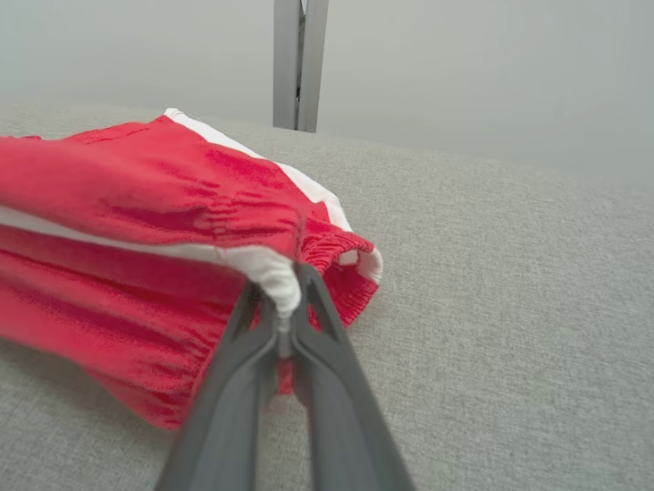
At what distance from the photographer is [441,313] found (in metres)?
0.24

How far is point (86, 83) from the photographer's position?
74.4 cm

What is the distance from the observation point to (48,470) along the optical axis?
6.12 inches

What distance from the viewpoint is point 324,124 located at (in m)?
0.72

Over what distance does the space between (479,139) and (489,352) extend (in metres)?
0.54

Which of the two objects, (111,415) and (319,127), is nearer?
(111,415)

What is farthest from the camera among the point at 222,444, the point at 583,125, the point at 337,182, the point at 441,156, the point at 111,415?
the point at 583,125

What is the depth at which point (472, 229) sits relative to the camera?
304 millimetres

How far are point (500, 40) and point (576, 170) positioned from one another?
0.23 m

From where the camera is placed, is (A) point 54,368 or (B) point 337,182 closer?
(A) point 54,368

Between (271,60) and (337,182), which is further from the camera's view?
(271,60)

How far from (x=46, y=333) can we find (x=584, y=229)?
330 mm

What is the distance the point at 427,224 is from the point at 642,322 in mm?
125

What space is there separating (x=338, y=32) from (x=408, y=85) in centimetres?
12.9

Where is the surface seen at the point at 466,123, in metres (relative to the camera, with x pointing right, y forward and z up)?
(0.207, 0.685, 0.182)

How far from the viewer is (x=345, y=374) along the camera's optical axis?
0.235ft

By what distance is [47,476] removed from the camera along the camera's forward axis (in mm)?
154

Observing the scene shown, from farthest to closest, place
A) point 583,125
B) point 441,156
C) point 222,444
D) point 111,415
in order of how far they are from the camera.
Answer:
point 583,125, point 441,156, point 111,415, point 222,444

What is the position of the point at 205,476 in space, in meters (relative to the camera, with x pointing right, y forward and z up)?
(-0.016, 0.055, -0.030)

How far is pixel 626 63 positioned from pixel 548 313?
52.5cm

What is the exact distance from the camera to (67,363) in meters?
0.19

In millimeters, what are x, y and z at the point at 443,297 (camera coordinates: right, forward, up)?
(62, 246, -28)

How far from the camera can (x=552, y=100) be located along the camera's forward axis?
2.126 ft
